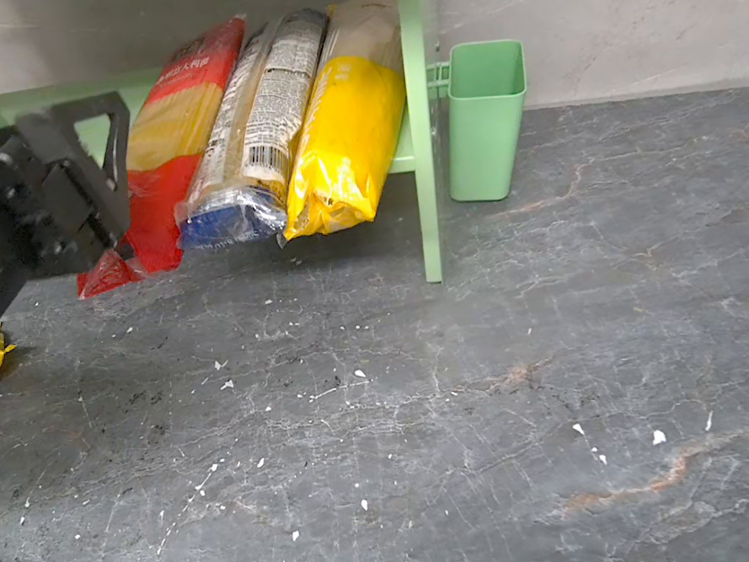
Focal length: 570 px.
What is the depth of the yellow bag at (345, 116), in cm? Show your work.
True size ≈ 6.3 cm
Edges: (309, 107), (399, 130)
Size in the image = √((399 − 309)² + (130 − 107)²) = 93 px
Distance = focal length × true size / size in the image = 570 × 6.3 / 93 = 38.6 cm
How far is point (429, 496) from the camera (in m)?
0.38
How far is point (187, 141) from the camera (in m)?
0.41
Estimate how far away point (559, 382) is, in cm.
40.7
